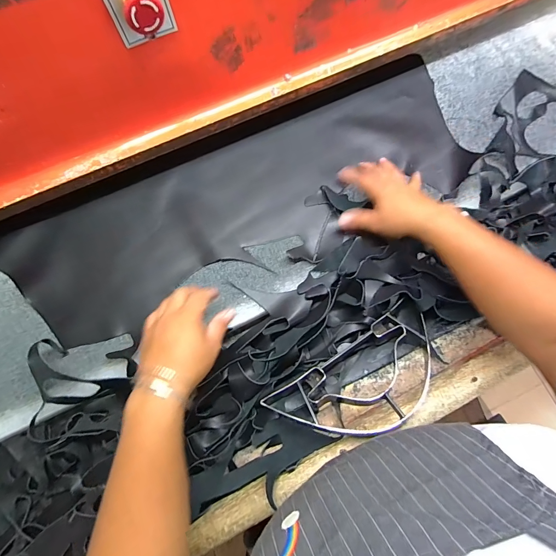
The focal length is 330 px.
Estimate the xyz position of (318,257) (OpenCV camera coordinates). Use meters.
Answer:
(0.062, -0.031, 0.508)

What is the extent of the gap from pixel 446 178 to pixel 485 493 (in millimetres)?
446

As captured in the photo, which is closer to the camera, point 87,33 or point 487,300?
point 87,33

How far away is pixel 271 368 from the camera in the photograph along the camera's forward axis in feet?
1.528

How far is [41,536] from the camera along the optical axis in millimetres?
407

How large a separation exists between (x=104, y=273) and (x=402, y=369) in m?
0.468

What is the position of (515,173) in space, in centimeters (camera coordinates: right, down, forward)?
(37.3, -16.5, 52.1)

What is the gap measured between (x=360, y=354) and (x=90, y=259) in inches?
17.23

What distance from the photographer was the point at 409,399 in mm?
452

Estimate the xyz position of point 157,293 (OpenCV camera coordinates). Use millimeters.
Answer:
(-180, 23, 495)

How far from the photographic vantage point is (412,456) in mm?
268

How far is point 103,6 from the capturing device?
1.061 feet

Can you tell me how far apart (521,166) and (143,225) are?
2.032ft

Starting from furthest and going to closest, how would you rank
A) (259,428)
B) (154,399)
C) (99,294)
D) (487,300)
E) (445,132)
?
1. (445,132)
2. (99,294)
3. (259,428)
4. (487,300)
5. (154,399)

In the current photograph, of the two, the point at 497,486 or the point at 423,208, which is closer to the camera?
the point at 497,486

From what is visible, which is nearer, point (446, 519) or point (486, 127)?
point (446, 519)

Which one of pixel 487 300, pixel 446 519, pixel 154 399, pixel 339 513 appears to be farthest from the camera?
pixel 487 300

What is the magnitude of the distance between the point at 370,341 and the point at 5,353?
528mm

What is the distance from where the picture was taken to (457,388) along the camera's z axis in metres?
0.442

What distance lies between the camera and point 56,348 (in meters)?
0.461

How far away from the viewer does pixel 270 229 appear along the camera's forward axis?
0.523 metres

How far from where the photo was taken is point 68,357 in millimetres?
470

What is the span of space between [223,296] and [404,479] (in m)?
0.325
